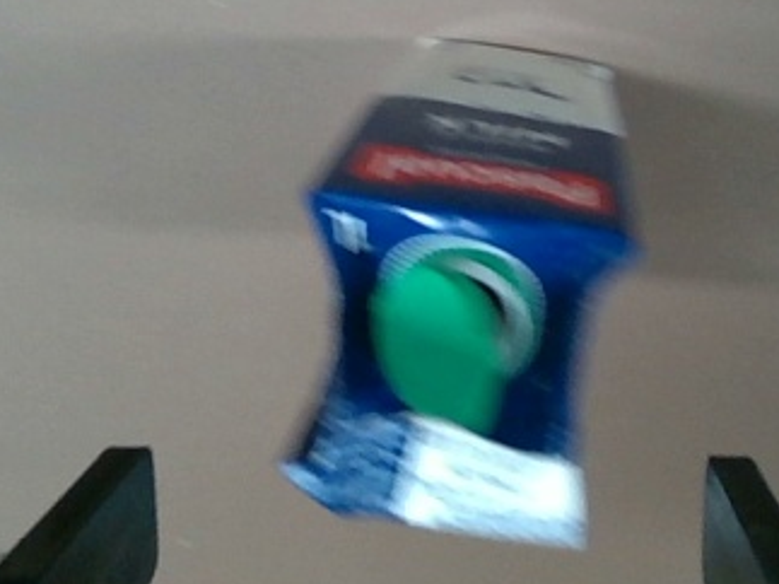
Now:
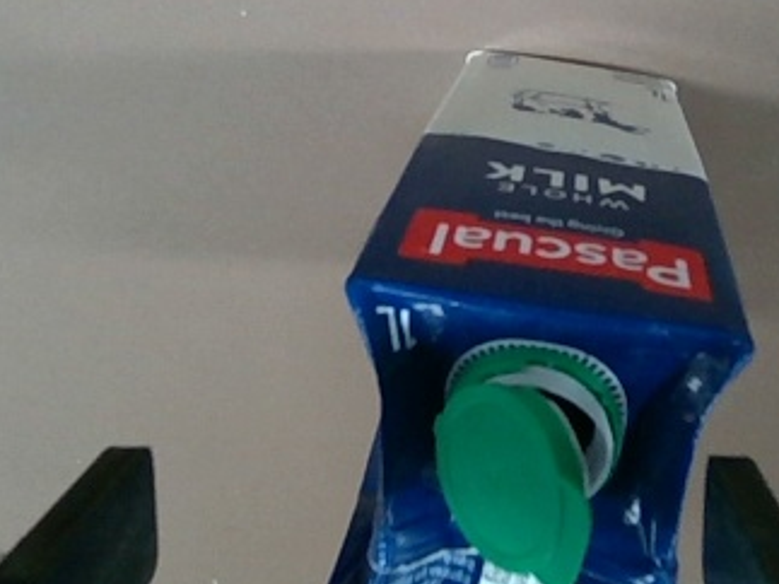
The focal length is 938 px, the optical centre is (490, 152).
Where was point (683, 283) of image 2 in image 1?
[592, 202]
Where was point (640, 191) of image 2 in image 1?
[563, 141]
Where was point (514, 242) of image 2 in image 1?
[450, 170]
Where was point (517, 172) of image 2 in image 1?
[456, 124]
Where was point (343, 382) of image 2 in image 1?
[306, 348]
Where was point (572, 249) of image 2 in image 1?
[500, 177]
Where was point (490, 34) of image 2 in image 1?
[440, 24]
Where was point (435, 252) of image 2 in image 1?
[382, 175]
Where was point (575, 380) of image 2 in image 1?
[497, 273]
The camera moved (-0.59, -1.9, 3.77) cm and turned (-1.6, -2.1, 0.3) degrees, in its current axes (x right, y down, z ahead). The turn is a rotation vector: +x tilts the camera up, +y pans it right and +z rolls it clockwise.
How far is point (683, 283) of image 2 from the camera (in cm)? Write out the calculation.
Match in image 1: (592, 202)
Lens distortion: small
Without the rotation = (592, 202) rotated by (1.6, 2.1, -0.3) degrees = (627, 175)
Parallax in y = 175 − 283 = -108 px
Pixels from centre = 175 − 152 = 23 px
Depth = (focal length × move down − pixels from centre × move ahead) ÷ parallax = (938 × (-1.9) − 23 × 3.77) ÷ (-108) = (-1782.2 − 86.71) ÷ (-108) = -1868.91 ÷ (-108) = 17.3 cm
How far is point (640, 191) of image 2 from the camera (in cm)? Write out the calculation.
Match in image 1: (563, 141)
Lens distortion: small
Without the rotation = (563, 141) rotated by (1.6, 2.1, -0.3) degrees = (598, 114)
Parallax in y = 114 − 191 = -77 px
Pixels from centre = 114 − 152 = -38 px
Depth = (focal length × move down − pixels from centre × move ahead) ÷ parallax = (938 × (-1.9) − (-38) × 3.77) ÷ (-77) = (-1782.2 − (-143.26)) ÷ (-77) = -1638.94 ÷ (-77) = 21.3 cm
